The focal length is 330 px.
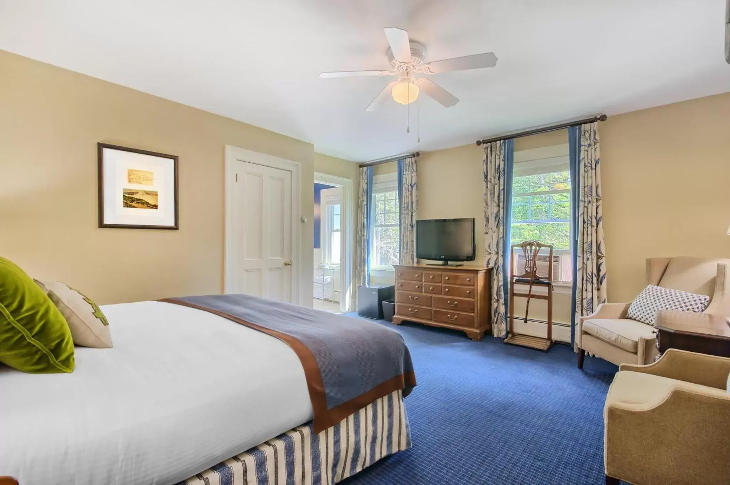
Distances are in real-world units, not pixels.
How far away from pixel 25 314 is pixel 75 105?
7.94 ft

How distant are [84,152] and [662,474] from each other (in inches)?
161

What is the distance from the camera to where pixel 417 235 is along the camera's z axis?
4906 millimetres

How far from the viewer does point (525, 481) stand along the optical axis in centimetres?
166

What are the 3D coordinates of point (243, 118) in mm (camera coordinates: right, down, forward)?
(-1358, -1380, 3658)

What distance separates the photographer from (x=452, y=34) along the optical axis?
2.14 meters

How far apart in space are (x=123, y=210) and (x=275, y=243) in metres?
1.62

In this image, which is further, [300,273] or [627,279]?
[300,273]

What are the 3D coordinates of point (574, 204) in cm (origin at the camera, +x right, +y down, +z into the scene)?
(236, -43, 371)

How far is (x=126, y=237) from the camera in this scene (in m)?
2.90

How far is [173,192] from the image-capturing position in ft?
10.5

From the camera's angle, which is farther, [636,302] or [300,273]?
[300,273]

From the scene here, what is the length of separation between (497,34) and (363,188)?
144 inches

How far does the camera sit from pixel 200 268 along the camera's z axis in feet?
11.2

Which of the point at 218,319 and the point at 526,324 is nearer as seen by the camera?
the point at 218,319

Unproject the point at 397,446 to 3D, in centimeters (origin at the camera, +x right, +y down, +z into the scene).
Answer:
(18, 113, 182)

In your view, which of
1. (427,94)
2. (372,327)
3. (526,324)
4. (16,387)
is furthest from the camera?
(526,324)

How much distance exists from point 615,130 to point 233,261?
440cm

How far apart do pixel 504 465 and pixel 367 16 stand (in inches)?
106

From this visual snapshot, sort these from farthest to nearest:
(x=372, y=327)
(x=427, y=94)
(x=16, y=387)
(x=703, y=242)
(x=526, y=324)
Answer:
(x=526, y=324), (x=703, y=242), (x=427, y=94), (x=372, y=327), (x=16, y=387)

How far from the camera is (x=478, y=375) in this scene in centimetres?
299

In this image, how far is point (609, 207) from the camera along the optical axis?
3.57 metres

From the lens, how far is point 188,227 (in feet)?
10.9
